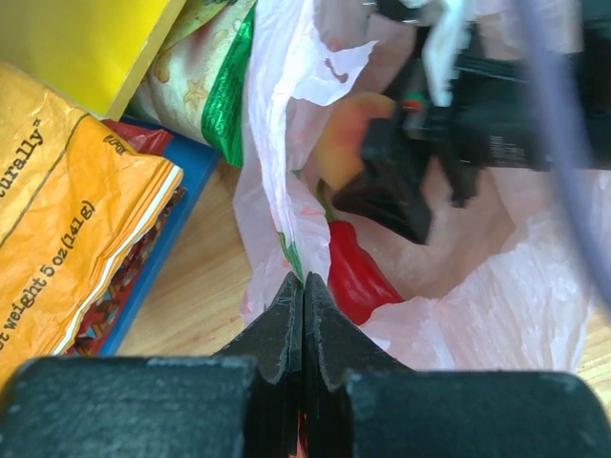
How far does the camera sit from the point at [218, 198] (centimeters)? -> 38.0 centimeters
For this photo, is the point at [127, 87] or the point at [6, 366] closer to the camera? -> the point at [6, 366]
Depth of the point at [220, 173] from the viewer (centimeters)? -> 38.5 centimeters
